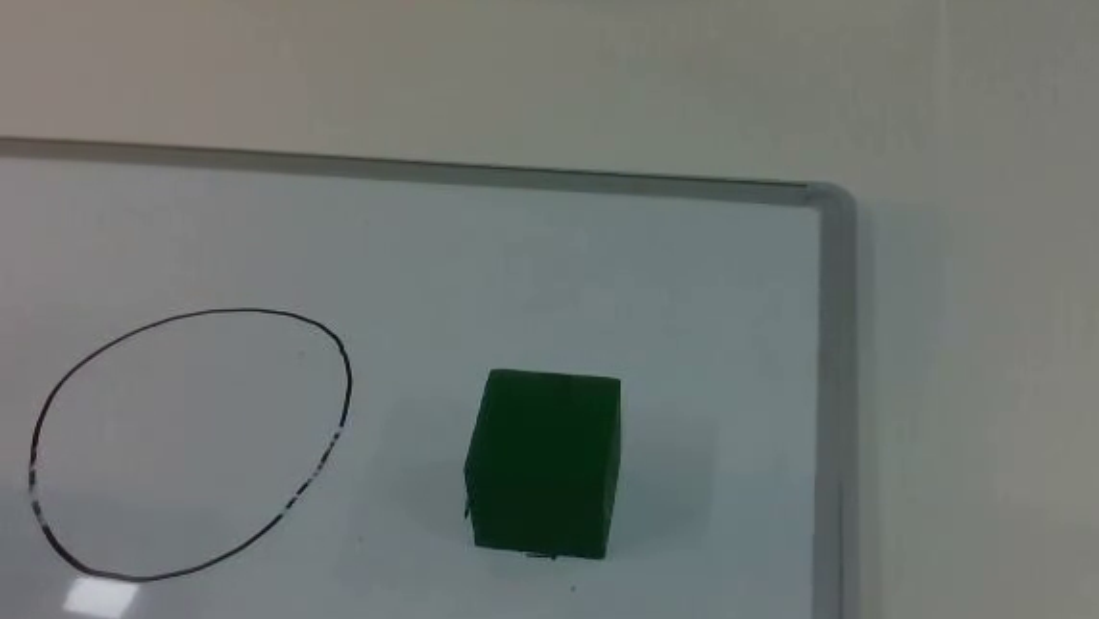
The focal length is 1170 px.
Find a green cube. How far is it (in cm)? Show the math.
Position in the image: (544, 446)
Edges: (534, 555), (550, 373)
Apparent span = sqrt((550 - 534)^2 + (555 - 373)^2) = 183 px
Actual span ≈ 6.7 cm
Distance from the camera = focal length * actual span / apparent span = 1170 * 6.7 / 183 = 42.8 cm
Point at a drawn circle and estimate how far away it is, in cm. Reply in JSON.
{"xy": [300, 321], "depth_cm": 51.9}
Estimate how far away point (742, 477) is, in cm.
45.2
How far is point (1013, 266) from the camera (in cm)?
52.9
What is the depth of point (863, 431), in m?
0.47
